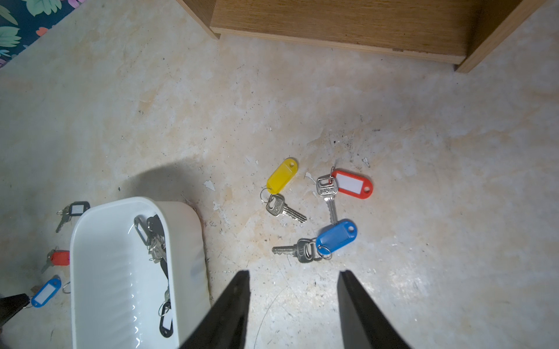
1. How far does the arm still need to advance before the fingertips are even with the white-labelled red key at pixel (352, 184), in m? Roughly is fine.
0.13 m
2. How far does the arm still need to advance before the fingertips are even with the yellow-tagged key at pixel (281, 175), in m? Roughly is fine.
0.15 m
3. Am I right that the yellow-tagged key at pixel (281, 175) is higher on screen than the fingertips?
yep
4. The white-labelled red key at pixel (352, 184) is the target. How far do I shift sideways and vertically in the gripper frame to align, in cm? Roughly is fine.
right 7 cm, down 2 cm
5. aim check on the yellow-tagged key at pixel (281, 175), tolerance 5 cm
yep
